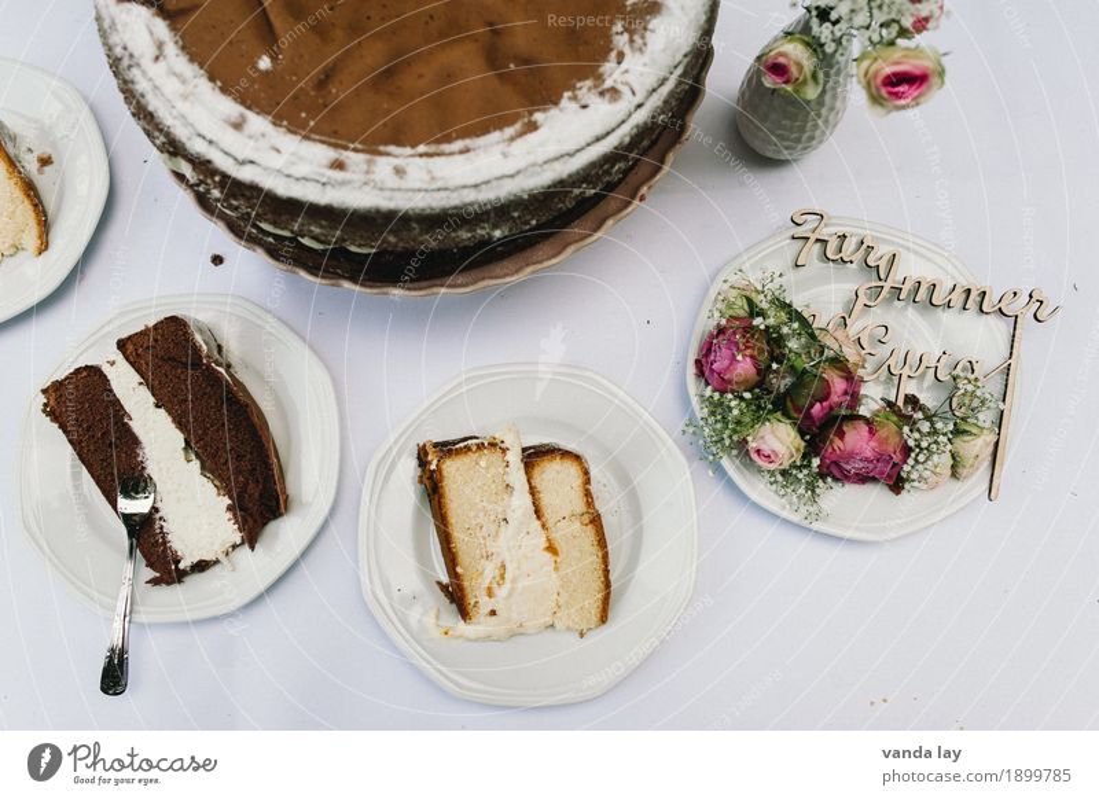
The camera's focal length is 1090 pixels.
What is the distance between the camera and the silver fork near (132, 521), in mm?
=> Somewhere near 598 mm.
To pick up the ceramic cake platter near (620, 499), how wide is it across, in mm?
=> Around 190 mm, I'd say.
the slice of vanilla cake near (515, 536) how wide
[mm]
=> Roughly 90 mm.
